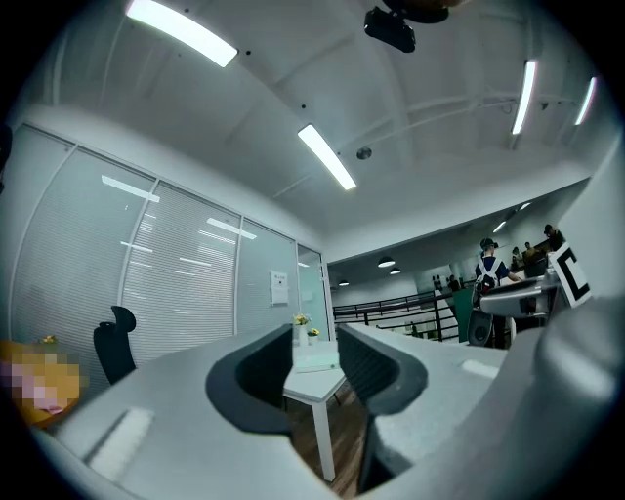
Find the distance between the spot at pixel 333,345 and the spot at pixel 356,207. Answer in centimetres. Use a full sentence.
The direct distance between the spot at pixel 333,345 and the spot at pixel 356,207 works out to 283.3 centimetres.

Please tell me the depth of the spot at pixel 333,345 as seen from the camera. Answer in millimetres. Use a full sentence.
The camera is separated from the spot at pixel 333,345 by 1315 millimetres.

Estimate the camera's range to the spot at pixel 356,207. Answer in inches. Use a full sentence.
The range from the camera to the spot at pixel 356,207 is 126.3 inches.

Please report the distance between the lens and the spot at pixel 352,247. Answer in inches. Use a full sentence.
The spot at pixel 352,247 is at a depth of 121.7 inches.

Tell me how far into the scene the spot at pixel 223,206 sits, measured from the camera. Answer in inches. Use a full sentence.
The range from the camera to the spot at pixel 223,206 is 60.8 inches.

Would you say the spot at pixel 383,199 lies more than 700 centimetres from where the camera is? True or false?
False

